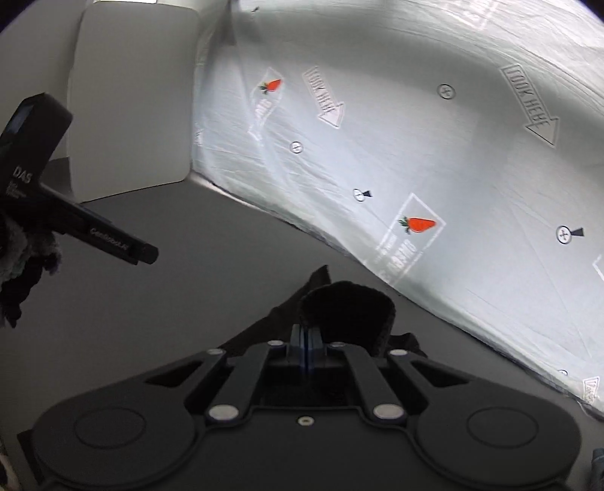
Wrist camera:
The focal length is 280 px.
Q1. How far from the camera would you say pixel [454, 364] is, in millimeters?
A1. Estimated at 419 millimeters.

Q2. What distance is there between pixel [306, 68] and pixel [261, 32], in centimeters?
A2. approx 21 centimeters

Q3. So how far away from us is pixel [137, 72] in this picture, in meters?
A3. 0.52 meters or so.

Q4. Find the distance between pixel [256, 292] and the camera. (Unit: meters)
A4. Looks like 0.46 meters.

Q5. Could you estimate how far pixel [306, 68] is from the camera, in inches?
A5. It's about 20 inches away.

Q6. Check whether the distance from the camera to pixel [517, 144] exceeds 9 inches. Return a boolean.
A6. true

